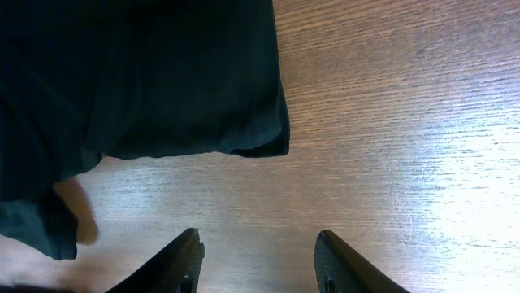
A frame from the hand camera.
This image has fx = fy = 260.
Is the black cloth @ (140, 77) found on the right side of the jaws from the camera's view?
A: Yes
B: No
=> B: No
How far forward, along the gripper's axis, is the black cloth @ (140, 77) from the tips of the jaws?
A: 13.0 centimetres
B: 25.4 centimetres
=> A: 13.0 centimetres
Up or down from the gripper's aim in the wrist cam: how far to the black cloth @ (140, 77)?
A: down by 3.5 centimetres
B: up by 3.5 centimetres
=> B: up by 3.5 centimetres
